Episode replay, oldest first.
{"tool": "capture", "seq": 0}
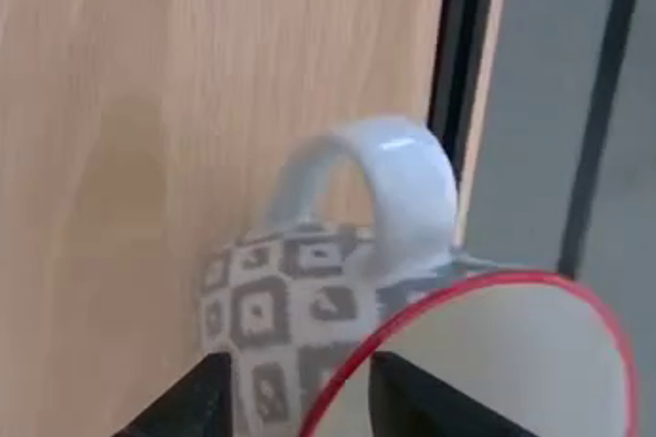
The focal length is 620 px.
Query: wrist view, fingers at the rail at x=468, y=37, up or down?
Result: up
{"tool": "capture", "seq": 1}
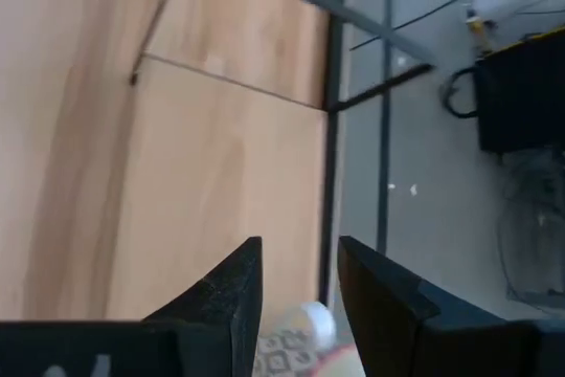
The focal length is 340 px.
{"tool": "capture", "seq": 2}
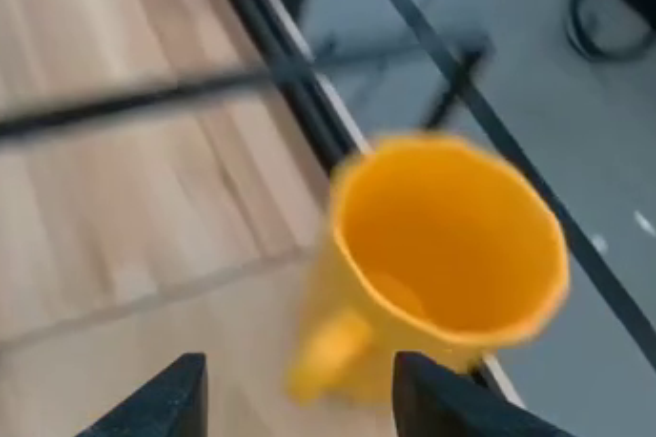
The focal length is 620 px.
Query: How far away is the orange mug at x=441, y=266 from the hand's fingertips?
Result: 6.9 inches
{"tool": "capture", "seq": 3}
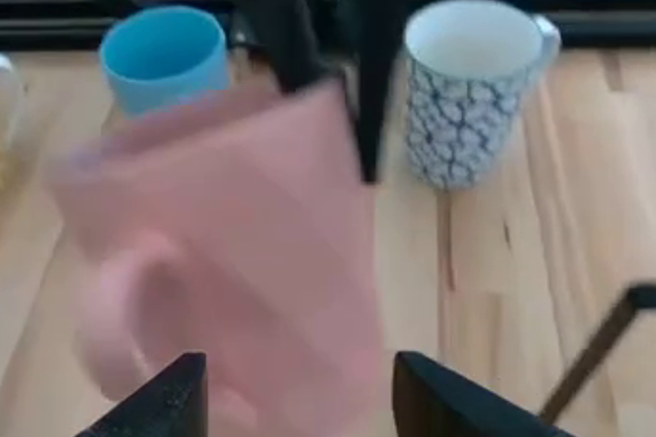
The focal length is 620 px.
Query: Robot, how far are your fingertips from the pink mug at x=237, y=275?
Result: 1.7 inches
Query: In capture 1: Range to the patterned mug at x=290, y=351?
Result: 9.7 inches
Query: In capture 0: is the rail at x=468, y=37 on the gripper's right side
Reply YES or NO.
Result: YES
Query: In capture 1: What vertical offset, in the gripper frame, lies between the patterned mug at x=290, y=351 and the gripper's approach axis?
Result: 5.6 inches down
